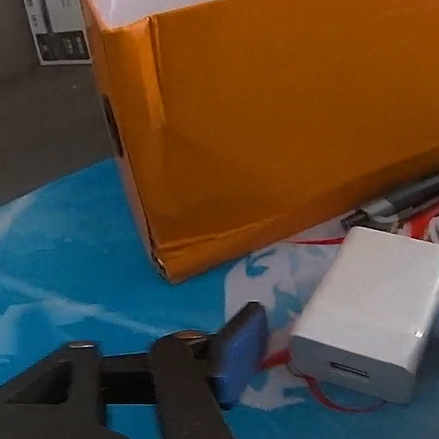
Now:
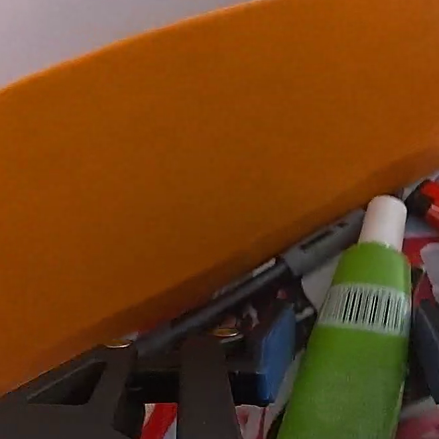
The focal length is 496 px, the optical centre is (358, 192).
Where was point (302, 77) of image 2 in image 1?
out of view
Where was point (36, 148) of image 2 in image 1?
[378, 14]
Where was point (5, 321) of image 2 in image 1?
[306, 155]
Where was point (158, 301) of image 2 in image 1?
[411, 163]
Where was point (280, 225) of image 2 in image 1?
out of view
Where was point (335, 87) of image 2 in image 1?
out of view
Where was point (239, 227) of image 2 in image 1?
out of view
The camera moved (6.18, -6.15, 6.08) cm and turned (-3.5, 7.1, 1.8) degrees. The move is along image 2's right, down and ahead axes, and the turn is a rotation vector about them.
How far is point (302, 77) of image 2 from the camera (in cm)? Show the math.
Same point in image 1: out of view, so can't triangulate
Depth by eye ≈ 14.4 cm
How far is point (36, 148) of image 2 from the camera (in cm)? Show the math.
Same point in image 1: (378, 14)
Lens distortion: too large to triangulate
Depth by eye ≈ 10.1 cm
